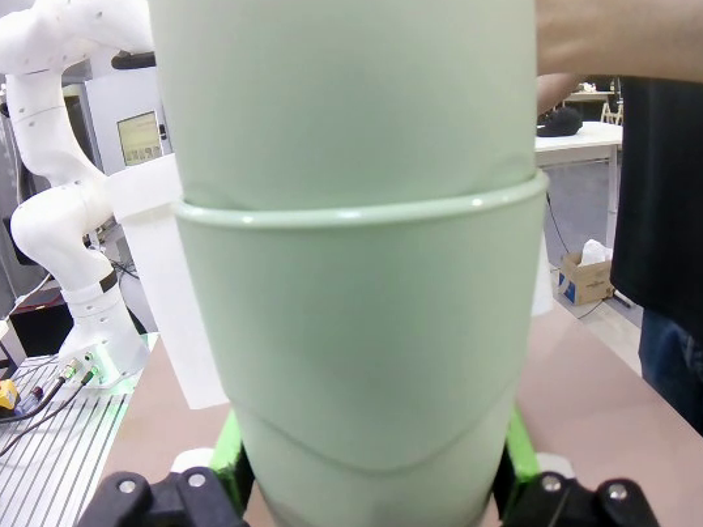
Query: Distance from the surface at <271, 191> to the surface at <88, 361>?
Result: Approximately 0.936 m
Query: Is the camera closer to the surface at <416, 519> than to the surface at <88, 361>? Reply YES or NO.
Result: YES
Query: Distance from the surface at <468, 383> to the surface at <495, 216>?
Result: Approximately 0.028 m
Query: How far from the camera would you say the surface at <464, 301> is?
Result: Approximately 0.065 m
